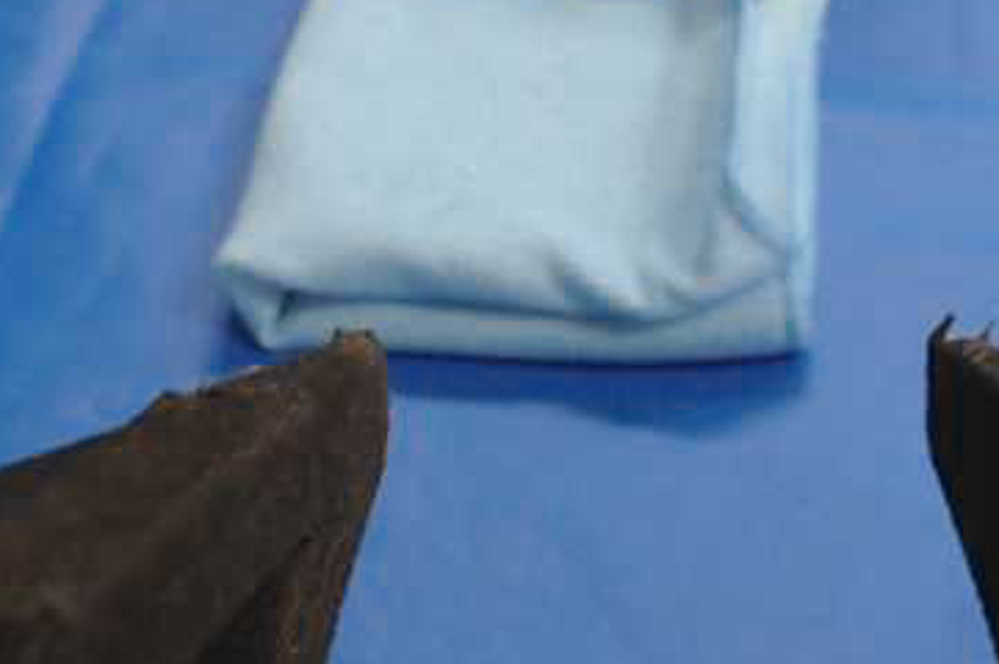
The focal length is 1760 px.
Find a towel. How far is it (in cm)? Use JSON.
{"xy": [513, 161], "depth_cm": 44.6}
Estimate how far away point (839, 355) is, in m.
0.424
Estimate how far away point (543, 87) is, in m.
0.476
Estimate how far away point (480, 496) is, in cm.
39.3
